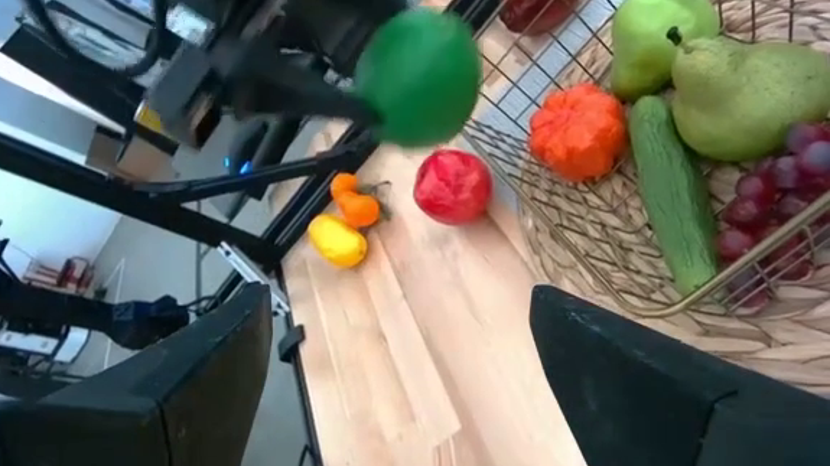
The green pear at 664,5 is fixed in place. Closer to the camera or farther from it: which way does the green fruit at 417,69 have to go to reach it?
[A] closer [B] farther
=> B
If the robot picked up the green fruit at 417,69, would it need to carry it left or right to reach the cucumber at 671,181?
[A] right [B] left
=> A
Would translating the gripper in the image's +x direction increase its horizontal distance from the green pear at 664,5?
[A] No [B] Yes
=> A
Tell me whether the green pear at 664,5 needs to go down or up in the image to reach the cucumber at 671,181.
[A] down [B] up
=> A
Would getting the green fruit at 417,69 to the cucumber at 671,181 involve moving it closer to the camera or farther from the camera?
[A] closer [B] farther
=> B
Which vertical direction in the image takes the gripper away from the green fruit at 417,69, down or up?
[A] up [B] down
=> B
